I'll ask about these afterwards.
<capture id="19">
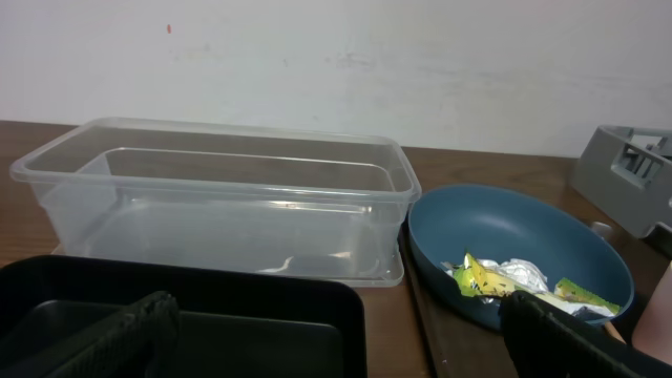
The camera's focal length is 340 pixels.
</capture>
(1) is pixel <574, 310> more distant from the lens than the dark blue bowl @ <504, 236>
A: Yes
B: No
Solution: B
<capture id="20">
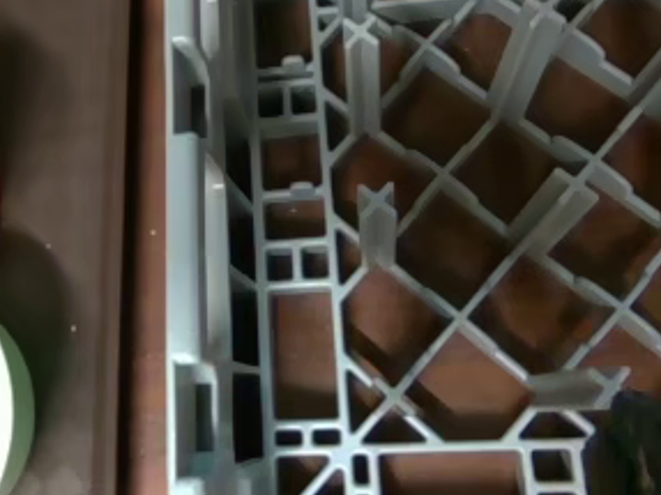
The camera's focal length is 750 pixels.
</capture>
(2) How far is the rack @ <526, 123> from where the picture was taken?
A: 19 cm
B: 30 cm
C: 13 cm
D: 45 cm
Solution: B
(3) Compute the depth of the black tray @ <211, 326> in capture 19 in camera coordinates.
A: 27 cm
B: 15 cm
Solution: A
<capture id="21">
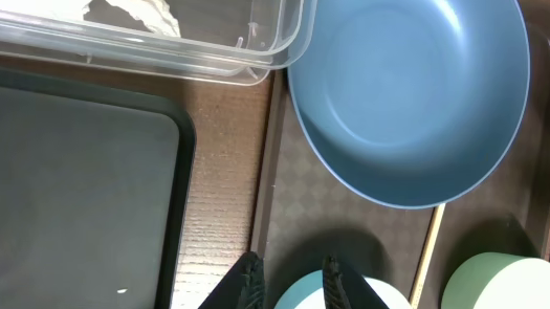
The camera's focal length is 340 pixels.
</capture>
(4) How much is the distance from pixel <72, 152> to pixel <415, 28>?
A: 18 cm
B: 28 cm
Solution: B
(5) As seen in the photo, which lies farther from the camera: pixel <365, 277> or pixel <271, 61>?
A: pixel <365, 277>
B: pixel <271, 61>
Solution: A
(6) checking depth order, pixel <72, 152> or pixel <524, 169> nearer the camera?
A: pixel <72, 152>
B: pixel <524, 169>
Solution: A
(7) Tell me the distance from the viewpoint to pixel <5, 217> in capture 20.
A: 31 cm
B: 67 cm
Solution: A
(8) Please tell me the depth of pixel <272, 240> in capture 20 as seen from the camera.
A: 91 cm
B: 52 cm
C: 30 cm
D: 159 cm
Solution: C
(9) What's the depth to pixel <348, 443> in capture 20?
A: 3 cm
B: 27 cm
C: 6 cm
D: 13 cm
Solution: B
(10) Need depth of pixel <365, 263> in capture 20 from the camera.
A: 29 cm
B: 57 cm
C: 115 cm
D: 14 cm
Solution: A
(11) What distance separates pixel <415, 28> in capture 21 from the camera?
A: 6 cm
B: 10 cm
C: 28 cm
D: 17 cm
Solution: C
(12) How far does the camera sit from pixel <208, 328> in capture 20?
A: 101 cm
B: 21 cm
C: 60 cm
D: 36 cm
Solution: B
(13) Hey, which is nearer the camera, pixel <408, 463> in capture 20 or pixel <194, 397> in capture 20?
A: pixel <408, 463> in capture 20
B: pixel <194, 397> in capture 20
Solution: B
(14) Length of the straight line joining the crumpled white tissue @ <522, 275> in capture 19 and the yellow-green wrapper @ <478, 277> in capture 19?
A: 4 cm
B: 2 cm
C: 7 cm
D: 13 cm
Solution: C
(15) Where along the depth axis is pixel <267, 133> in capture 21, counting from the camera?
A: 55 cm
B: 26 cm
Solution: B
